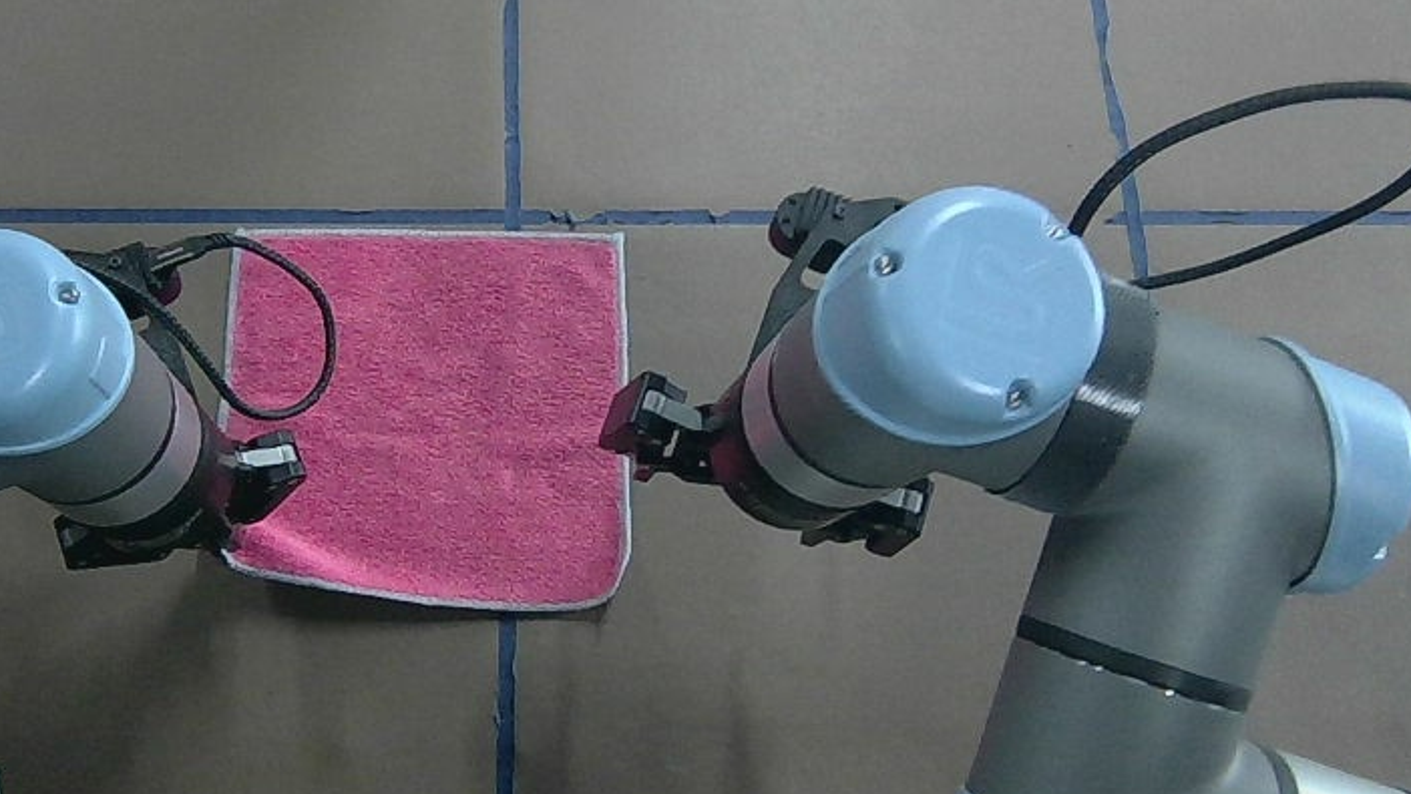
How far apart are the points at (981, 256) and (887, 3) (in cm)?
59.7
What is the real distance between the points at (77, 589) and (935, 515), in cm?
50.2
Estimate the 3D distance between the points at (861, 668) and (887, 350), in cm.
42.5
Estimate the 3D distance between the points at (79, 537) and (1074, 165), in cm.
65.1
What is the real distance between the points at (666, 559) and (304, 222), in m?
0.313
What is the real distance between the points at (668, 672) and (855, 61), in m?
0.429
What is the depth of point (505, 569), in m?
0.814
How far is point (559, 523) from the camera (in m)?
0.824
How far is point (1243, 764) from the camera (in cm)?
44.4
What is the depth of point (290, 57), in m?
0.937
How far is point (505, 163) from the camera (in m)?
0.908
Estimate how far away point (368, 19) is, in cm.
94.6
